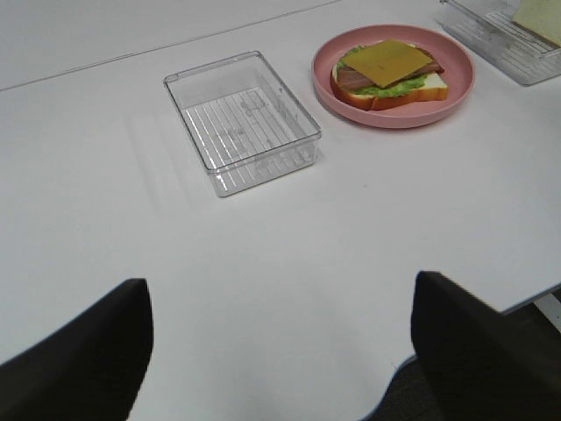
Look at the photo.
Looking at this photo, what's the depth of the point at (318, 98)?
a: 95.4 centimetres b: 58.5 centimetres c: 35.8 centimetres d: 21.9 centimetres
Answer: b
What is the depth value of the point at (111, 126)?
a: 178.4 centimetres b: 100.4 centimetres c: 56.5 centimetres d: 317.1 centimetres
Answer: c
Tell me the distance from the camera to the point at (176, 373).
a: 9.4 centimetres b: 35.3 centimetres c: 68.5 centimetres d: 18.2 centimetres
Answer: b
